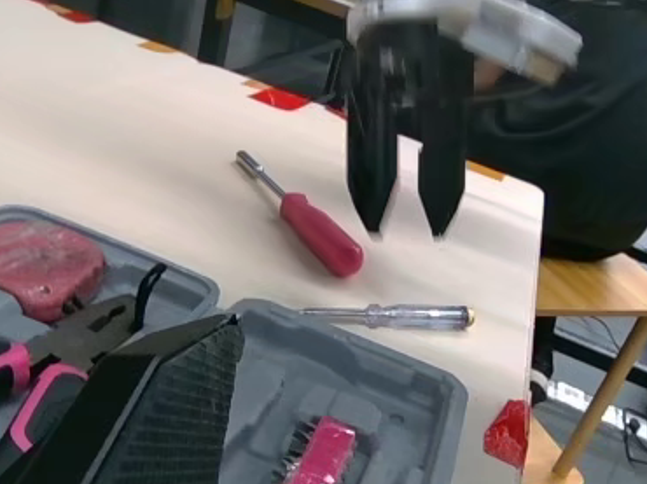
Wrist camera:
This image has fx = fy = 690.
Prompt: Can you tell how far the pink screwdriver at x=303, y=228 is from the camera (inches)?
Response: Depth: 17.6 in.

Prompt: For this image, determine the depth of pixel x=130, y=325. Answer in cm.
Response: About 30.6 cm.

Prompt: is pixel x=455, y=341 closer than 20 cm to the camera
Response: no

